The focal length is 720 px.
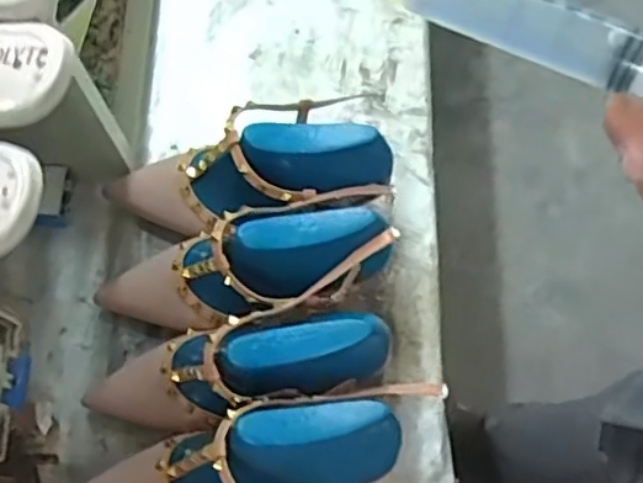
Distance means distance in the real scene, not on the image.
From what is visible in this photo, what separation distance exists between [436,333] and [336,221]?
6.84 inches

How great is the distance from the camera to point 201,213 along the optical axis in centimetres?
63.0

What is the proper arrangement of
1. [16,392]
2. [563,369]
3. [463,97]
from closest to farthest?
[16,392] → [563,369] → [463,97]

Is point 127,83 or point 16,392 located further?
point 127,83

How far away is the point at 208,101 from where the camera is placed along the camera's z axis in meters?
0.710

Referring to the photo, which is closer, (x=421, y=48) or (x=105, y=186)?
(x=105, y=186)

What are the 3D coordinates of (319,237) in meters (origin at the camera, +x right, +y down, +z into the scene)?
(-0.001, -0.003, 0.529)

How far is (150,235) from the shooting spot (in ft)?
2.170

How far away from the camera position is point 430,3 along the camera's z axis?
25.5 centimetres

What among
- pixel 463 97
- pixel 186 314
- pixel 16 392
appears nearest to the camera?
pixel 16 392

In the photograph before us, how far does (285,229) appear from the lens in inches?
20.88

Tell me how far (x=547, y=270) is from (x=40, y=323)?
3.221 ft

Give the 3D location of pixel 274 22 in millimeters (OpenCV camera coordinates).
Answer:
(-49, -224, 740)

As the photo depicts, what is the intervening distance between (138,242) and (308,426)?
270mm

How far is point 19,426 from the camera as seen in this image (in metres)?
0.578

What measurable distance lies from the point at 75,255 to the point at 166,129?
15.0 cm

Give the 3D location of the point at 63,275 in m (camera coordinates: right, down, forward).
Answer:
(-0.239, 0.031, 0.655)

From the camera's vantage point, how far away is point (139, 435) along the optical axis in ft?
1.939

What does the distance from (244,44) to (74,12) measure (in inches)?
6.60

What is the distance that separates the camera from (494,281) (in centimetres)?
133.5

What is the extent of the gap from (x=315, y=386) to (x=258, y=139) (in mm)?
194

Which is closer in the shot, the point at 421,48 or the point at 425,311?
the point at 425,311

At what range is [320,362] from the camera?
0.518 meters
